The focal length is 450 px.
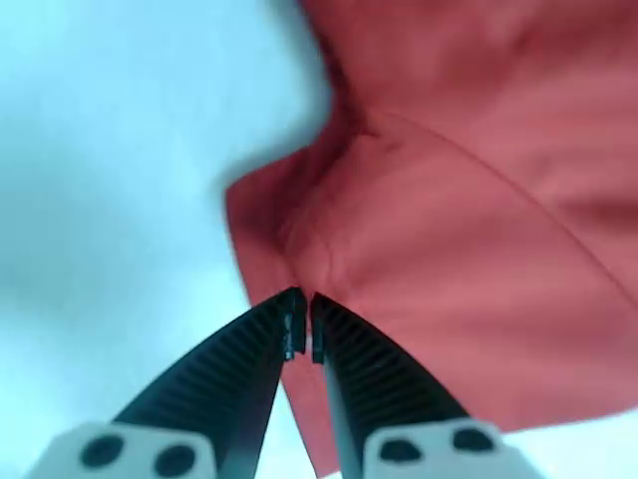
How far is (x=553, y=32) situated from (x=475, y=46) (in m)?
0.02

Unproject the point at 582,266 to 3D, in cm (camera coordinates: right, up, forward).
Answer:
(8.6, -0.9, 15.4)

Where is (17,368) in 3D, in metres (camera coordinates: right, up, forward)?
(-0.107, -0.044, 0.154)

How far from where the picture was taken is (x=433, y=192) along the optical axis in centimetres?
14.2

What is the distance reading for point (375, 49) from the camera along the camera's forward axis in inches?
5.12

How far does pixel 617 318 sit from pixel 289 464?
0.13m

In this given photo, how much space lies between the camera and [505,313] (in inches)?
6.08

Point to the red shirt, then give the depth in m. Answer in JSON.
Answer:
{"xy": [448, 259], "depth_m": 0.147}

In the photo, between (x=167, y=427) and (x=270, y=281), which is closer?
(x=167, y=427)

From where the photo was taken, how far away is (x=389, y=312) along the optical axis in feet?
0.50

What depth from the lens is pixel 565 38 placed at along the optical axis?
0.13 meters

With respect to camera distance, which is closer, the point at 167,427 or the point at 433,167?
the point at 167,427

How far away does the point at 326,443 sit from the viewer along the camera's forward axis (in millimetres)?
163

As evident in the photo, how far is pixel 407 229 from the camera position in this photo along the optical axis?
14.4 centimetres

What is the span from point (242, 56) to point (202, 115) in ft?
0.07

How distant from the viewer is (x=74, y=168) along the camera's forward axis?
0.448 feet
